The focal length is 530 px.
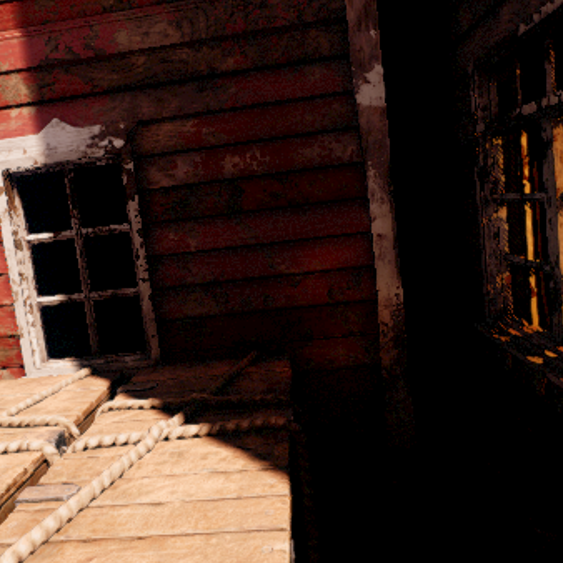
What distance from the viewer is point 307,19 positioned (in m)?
3.17

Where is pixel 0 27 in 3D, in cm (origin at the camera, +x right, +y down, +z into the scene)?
(-180, -162, 321)

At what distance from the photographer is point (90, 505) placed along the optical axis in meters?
1.81

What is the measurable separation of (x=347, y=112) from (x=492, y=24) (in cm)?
87

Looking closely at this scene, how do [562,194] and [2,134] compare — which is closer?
[562,194]

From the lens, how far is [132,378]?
10.4 ft

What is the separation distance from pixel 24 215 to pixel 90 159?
2.09ft

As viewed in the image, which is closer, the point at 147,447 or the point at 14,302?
the point at 147,447

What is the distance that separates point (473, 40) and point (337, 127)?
33.9 inches

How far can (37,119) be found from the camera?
3284 millimetres

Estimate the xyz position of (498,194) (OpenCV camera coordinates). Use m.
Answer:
(1.18, -0.49, 3.06)

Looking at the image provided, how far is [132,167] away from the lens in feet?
10.8

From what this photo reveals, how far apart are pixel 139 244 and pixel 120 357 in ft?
2.60

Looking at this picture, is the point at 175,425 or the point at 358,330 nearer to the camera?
the point at 175,425

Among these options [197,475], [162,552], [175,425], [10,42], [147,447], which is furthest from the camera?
[10,42]

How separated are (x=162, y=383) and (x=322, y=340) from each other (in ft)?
3.47

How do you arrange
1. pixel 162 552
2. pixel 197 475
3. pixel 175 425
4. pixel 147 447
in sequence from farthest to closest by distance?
pixel 175 425
pixel 147 447
pixel 197 475
pixel 162 552

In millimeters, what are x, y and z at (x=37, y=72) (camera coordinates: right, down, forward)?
(-1573, -1339, 3250)

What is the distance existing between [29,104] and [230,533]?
2.93m

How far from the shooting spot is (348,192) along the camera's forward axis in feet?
10.9

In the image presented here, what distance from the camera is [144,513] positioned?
1.74 m

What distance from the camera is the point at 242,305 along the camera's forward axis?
3437 mm

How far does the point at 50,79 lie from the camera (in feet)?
10.7
